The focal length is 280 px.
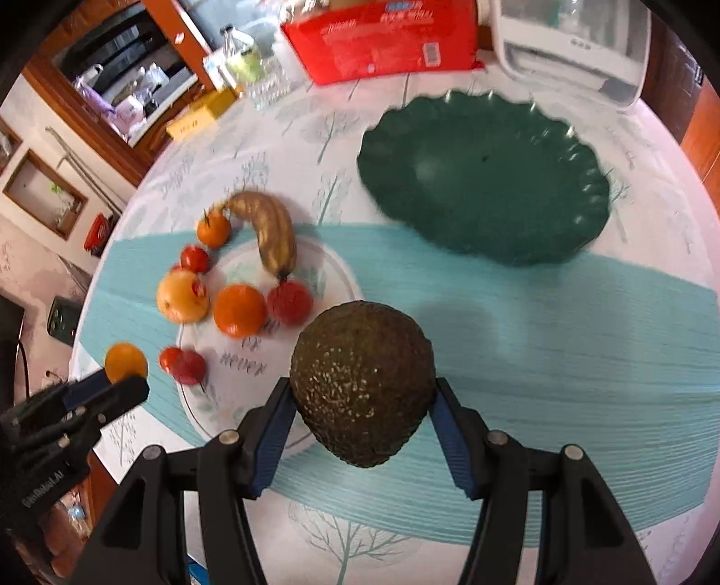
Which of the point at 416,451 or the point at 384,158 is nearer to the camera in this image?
the point at 416,451

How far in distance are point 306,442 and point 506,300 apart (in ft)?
0.577

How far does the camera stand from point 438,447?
0.153m

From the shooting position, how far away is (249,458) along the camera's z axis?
0.063 metres

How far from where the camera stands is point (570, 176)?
18.6 centimetres

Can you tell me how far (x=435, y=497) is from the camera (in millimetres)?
139

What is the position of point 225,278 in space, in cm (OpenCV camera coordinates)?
(-13.6, -1.5, 25.8)

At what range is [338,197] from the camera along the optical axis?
0.848ft

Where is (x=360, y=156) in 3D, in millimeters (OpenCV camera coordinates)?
(0, -128, 239)

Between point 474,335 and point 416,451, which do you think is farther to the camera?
point 474,335

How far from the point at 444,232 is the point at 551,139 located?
7.27 inches

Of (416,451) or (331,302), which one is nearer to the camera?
(416,451)

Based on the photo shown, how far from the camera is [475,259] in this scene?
0.646ft

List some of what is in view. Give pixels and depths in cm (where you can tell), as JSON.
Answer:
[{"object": "round table", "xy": [565, 338], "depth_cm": 15.5}, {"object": "dark avocado", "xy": [361, 379], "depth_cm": 8.9}, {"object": "empty green scalloped plate", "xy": [484, 178], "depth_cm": 21.6}, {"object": "grapefruit", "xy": [181, 296], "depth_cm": 21.4}, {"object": "tangerine", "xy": [214, 229], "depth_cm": 25.7}, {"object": "red carton", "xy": [384, 37]}]

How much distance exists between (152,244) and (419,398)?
0.442 metres

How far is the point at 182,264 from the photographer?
25.4 centimetres

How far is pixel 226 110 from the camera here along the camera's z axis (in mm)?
495

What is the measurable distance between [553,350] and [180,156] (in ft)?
2.271
